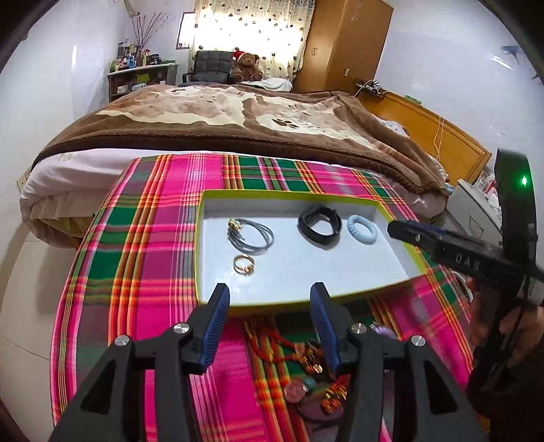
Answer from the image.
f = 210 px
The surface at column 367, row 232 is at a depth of 0.30 metres.
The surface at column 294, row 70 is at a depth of 1.95 metres.
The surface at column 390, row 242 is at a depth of 0.29 metres.
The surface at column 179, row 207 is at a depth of 0.26 metres.
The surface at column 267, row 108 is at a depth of 1.00 metres.
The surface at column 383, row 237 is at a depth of 0.30 metres.
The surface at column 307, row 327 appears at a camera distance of 0.18 metres.
